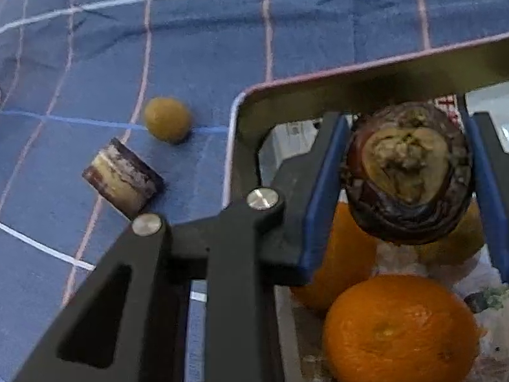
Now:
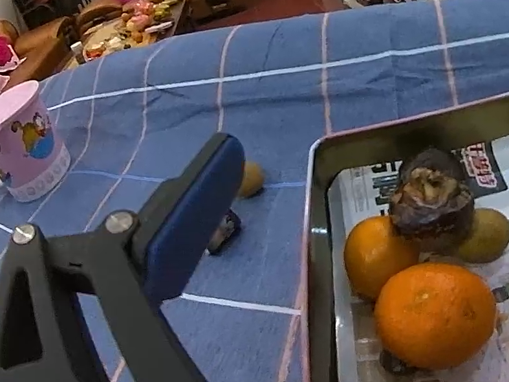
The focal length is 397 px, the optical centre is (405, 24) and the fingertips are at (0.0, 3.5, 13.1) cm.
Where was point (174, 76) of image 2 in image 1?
out of view
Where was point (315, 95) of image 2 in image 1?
[255, 16]
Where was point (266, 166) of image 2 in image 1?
[196, 104]
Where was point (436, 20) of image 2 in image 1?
out of view
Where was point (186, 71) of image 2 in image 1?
out of view
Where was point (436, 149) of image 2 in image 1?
[400, 105]
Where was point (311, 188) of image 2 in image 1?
[236, 156]
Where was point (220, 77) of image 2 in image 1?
out of view
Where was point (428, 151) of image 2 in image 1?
[389, 110]
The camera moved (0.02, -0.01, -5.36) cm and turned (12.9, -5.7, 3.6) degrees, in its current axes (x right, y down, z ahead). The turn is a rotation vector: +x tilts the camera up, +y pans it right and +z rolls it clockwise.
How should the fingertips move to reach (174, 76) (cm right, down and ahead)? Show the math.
Match in image 1: out of view, so can't triangulate
Estimated depth ≈ 30.3 cm
Right of the camera ≈ -20.2 cm
Down from the camera ≈ 4.5 cm
From the fingertips = (right, down, depth) - fingertips = (-20.2, 4.5, 30.3) - (0.0, 3.5, 13.1) = (-20.2, 1.0, 17.2) cm
Between the fingers? no
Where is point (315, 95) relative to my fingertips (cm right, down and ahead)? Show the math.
Match in image 1: (255, 16)
Lens distortion: too large to triangulate
Estimated depth ≈ 27.6 cm
Right of the camera ≈ -6.4 cm
Down from the camera ≈ 5.1 cm
From the fingertips = (right, down, depth) - fingertips = (-6.4, 5.1, 27.6) - (0.0, 3.5, 13.1) = (-6.4, 1.6, 14.5) cm
Between the fingers? no
